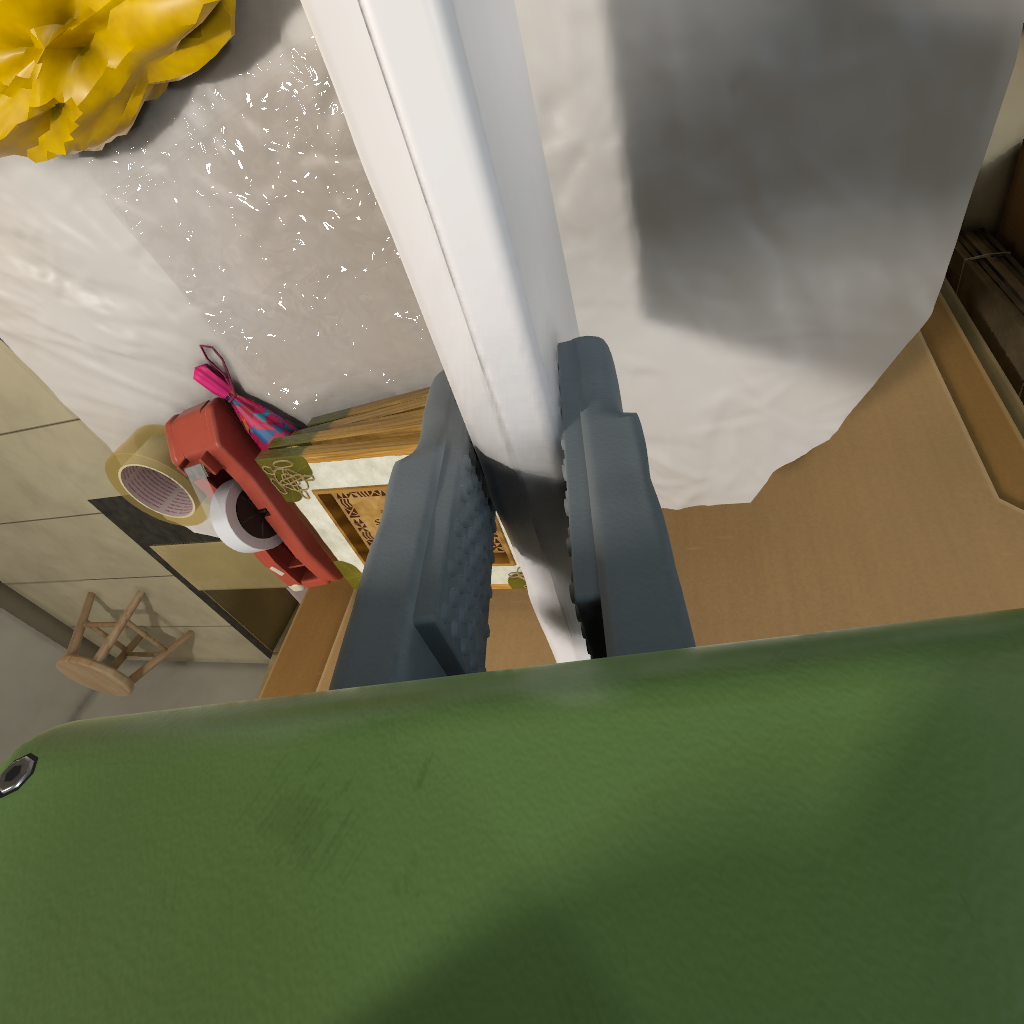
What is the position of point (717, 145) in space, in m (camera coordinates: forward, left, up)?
(0.321, -0.119, 0.212)

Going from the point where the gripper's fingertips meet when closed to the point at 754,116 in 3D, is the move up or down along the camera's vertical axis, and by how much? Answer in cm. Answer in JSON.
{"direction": "up", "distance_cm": 18.1}

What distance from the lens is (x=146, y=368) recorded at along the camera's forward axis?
531mm

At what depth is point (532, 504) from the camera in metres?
0.105

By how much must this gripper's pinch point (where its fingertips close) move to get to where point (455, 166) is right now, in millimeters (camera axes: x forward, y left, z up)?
(-74, 11, 4)

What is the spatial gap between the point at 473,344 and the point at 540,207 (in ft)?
0.312

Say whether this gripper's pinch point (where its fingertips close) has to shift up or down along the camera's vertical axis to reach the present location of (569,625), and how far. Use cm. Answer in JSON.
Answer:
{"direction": "down", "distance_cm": 6.5}

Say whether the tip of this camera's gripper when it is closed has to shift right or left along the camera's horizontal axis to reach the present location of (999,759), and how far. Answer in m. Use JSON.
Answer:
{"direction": "right", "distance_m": 0.028}

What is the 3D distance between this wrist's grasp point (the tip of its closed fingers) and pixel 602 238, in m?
0.275

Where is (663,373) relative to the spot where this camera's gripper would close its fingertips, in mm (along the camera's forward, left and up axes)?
(292, -114, 70)

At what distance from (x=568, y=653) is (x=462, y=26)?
12.3 cm

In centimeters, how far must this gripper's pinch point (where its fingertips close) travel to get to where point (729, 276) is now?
29.6

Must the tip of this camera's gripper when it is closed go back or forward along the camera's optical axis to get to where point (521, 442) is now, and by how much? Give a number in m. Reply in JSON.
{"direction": "back", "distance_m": 0.046}

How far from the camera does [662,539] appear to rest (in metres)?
0.073

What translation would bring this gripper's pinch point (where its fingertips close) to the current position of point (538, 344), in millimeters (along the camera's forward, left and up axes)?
(-55, 0, -12)

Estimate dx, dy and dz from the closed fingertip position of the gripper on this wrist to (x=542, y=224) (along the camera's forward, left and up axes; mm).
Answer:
(10, -4, 40)

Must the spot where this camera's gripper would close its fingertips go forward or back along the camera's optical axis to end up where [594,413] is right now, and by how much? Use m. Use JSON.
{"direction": "back", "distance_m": 0.045}

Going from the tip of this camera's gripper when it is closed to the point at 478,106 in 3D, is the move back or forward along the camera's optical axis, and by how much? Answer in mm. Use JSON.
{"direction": "back", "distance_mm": 76}

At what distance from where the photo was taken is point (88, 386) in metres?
0.568
